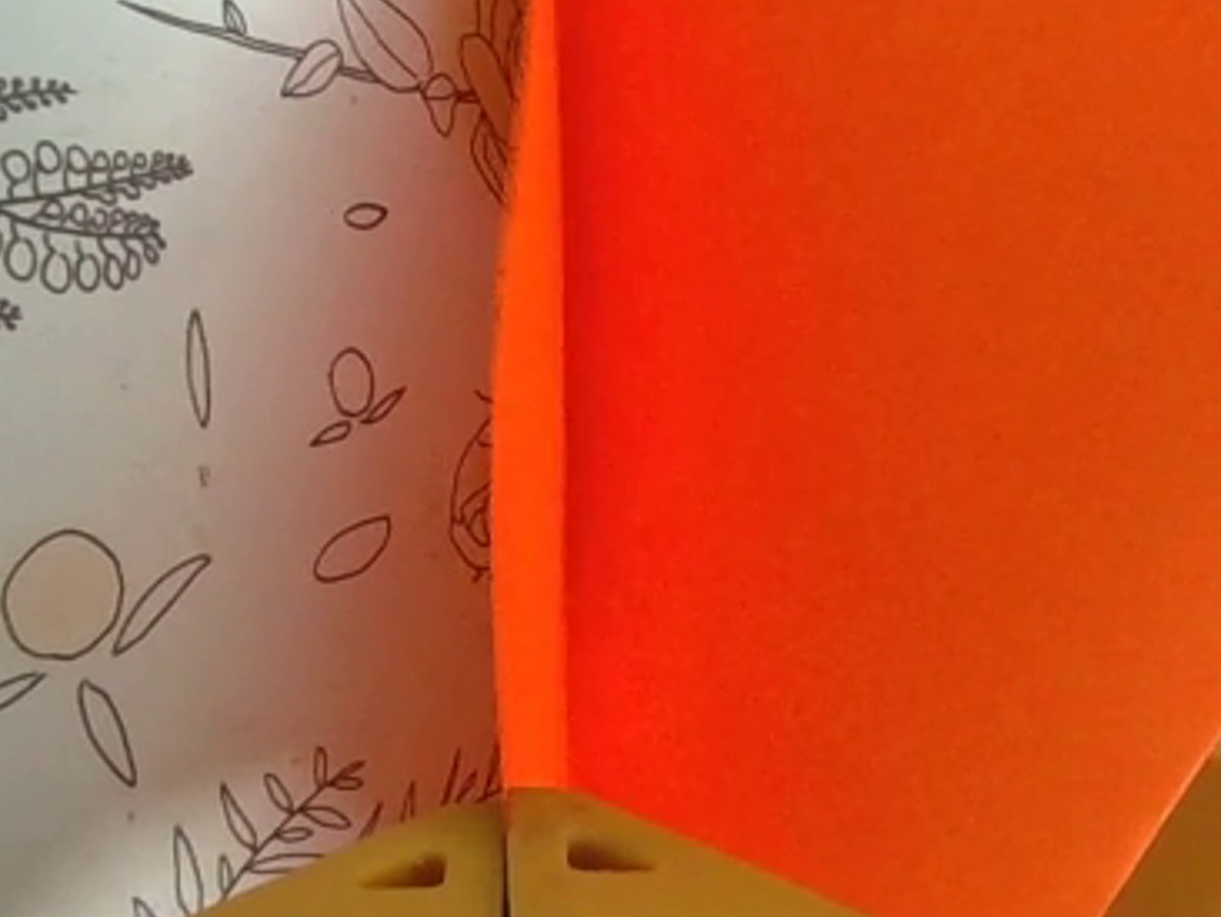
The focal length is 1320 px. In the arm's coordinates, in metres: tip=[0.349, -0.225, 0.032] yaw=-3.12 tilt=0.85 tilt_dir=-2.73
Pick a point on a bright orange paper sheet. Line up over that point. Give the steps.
Bright orange paper sheet: at (1002, 271)
Going straight down, the gripper lands at: (310, 769)
Gap right in the picture ≈ 0.030 m
Gap up in the picture ≈ 0.040 m
Picture right, in the arm's axes = (cos(yaw), sin(yaw)) = (cos(-3.12), sin(-3.12)) = (-1.000, -0.022)
Picture up, in the arm's axes = (-sin(yaw), cos(yaw)) = (0.022, -1.000)
Move = gap right × picture right + gap up × picture up = 0.030 × (-1.000, -0.022) + 0.040 × (0.022, -1.000) = (-0.029, -0.041) m
Target = tip + move = (0.349, -0.225) + (-0.029, -0.041) = (0.320, -0.266) m
Length of the move = √((-0.029)² + (-0.041)²) = 0.050 m
Lined up before moving (within 0.02 m)? 0.050 ≥ 0.02, so no
